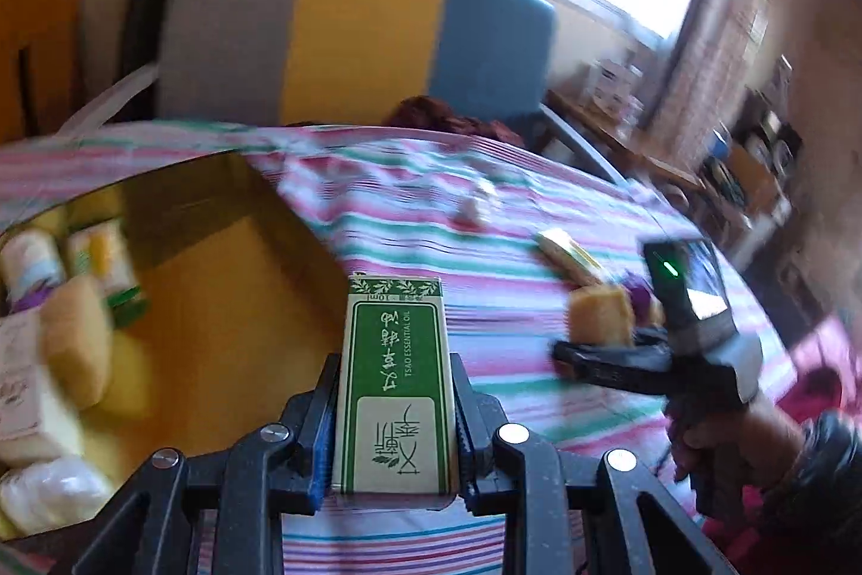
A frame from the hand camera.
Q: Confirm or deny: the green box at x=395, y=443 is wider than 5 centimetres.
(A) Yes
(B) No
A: (B)
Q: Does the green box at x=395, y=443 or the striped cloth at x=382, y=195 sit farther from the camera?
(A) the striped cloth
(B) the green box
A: (A)
